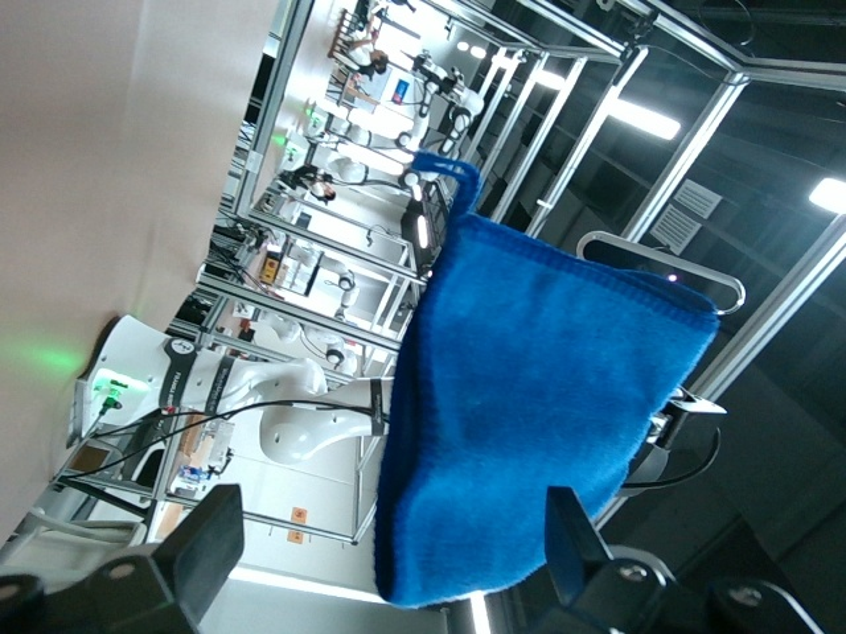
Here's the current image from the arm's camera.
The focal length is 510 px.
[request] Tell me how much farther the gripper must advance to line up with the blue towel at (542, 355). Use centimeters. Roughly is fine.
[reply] Roughly 4 centimeters
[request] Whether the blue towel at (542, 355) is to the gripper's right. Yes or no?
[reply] Yes
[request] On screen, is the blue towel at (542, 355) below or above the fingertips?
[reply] Above
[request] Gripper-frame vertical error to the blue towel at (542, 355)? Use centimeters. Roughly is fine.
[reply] Up: 5 centimeters
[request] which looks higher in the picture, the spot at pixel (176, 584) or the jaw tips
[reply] The jaw tips
